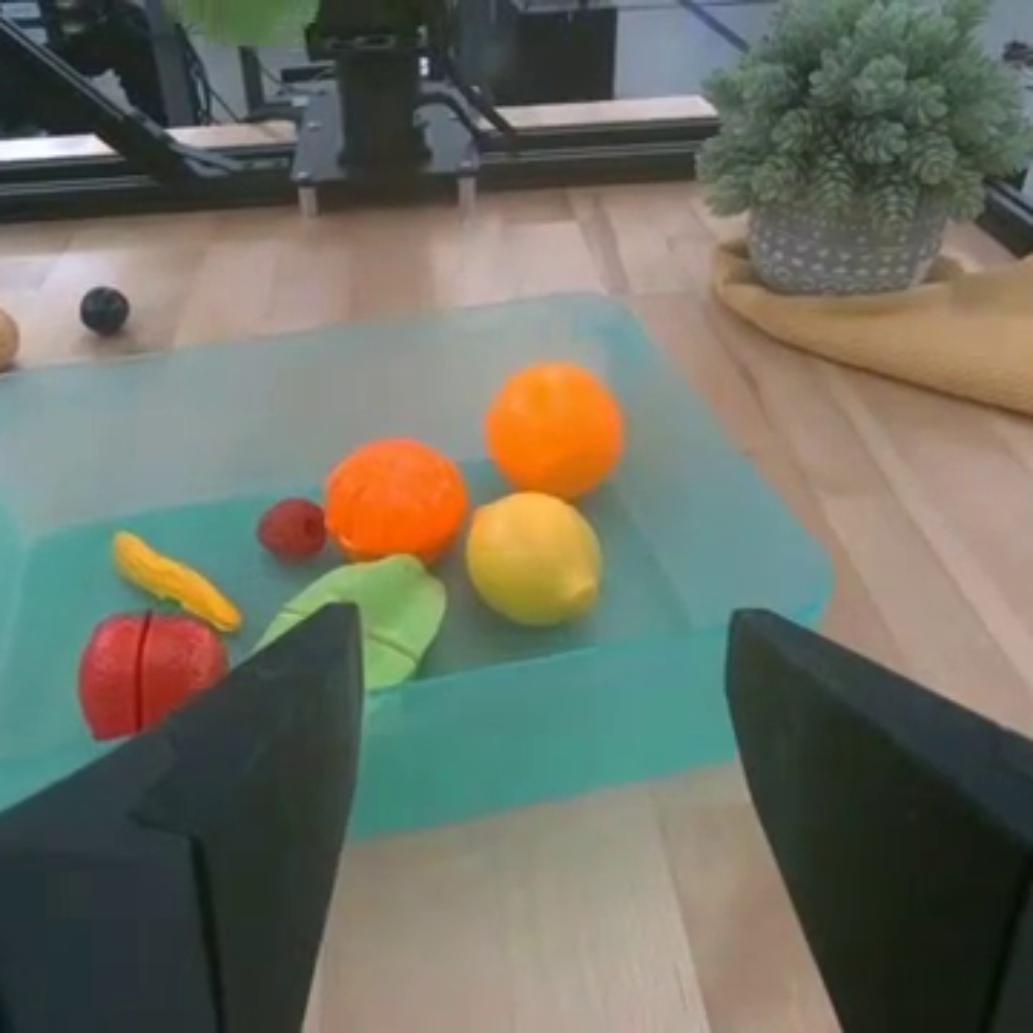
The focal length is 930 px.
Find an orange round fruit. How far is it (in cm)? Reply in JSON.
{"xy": [552, 417], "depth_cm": 34.2}
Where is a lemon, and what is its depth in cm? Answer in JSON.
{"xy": [532, 543], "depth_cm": 29.9}
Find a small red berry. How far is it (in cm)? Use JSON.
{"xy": [291, 532], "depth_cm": 34.4}
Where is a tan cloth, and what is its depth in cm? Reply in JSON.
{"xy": [997, 334], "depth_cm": 41.5}
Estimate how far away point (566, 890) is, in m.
0.244
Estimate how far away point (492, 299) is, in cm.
51.7
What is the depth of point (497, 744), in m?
0.239
